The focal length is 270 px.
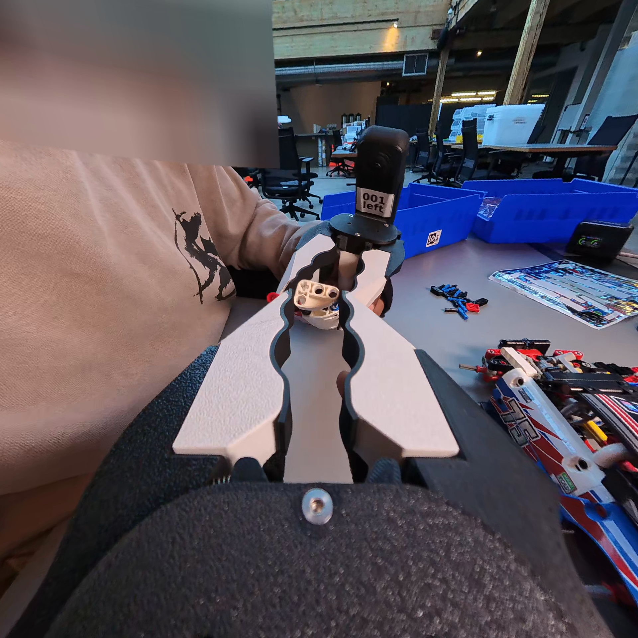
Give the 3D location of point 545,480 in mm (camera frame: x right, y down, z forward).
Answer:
(142, 101, 168)

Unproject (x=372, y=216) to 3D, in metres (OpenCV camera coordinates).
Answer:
(0.060, -0.113, 0.295)

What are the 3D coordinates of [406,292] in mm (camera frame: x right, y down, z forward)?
(140, -43, 427)

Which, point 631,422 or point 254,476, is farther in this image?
point 631,422

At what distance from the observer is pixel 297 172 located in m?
2.983

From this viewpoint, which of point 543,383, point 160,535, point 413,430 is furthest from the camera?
point 543,383

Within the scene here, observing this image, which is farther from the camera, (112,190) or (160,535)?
(112,190)

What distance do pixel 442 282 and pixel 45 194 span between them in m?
0.474

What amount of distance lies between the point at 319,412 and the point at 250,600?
21.0cm

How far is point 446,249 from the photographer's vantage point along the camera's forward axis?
0.582m

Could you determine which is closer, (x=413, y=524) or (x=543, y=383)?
(x=413, y=524)

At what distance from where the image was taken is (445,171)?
412.6 cm

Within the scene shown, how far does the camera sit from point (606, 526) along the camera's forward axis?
5.16 inches

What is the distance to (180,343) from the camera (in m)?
0.259

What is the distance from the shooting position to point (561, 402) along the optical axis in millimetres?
192

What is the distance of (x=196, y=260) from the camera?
0.301 meters

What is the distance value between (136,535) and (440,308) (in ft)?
1.313

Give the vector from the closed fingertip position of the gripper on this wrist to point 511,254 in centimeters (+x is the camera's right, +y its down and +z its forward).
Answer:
(39.2, -11.7, 39.1)

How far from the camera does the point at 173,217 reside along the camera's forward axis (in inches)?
11.08

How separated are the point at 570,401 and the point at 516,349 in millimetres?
89

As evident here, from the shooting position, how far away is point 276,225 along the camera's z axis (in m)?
0.405

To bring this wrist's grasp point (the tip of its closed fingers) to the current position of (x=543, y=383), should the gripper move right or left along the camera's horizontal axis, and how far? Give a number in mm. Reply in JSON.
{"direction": "right", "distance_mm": 167}

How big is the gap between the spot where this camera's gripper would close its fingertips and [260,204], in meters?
0.343

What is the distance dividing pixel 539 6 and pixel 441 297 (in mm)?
6023

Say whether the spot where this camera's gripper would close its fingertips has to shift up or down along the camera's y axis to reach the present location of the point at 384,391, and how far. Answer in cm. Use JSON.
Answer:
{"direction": "down", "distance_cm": 3.5}

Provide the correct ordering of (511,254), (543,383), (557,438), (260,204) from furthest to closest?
(511,254) > (260,204) > (543,383) > (557,438)

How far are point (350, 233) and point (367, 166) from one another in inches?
2.38
